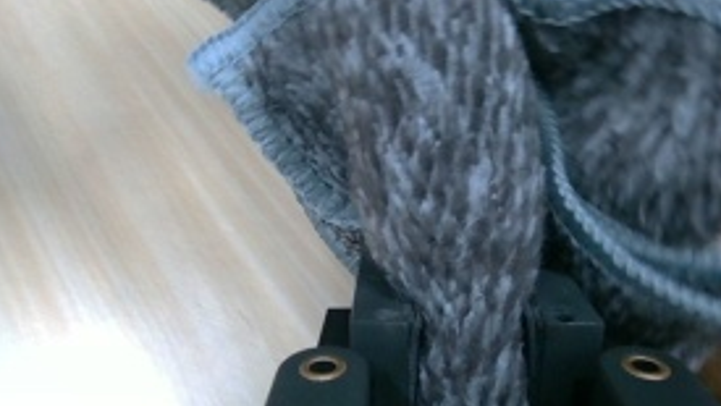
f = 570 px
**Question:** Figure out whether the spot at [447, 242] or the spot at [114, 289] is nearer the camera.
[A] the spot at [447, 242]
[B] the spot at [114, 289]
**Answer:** A

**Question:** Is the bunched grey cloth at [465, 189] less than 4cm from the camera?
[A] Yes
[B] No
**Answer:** B

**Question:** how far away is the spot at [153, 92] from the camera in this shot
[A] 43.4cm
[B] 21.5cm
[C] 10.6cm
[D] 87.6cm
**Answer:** B

